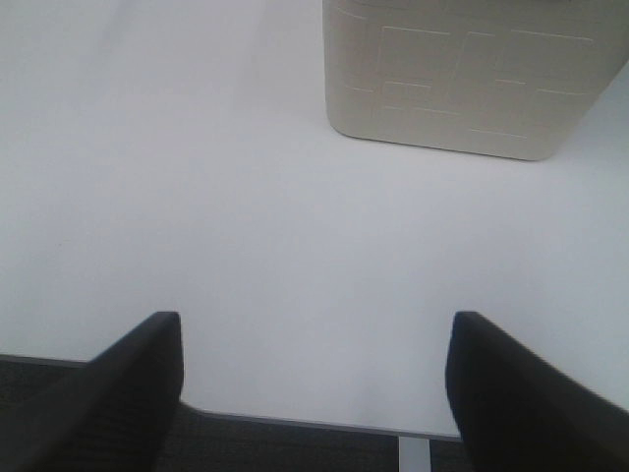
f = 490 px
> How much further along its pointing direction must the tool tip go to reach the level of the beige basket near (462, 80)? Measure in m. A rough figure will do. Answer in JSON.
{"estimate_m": 0.25}
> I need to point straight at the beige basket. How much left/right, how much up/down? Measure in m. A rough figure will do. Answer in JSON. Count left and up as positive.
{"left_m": -0.11, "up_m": 0.04}
